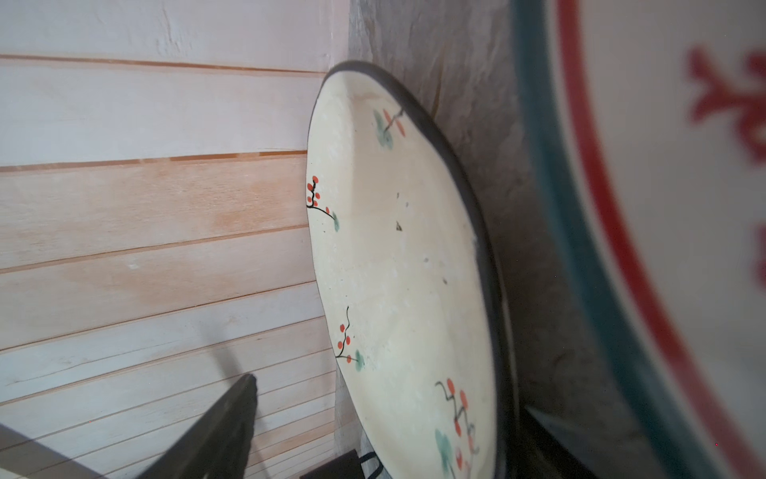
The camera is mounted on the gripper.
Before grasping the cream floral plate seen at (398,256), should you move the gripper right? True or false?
true
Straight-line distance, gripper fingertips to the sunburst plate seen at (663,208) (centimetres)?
about 9.0 centimetres
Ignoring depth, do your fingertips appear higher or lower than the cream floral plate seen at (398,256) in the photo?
lower
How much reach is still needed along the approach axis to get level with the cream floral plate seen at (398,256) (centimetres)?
about 4.3 centimetres
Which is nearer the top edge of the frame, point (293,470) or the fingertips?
the fingertips
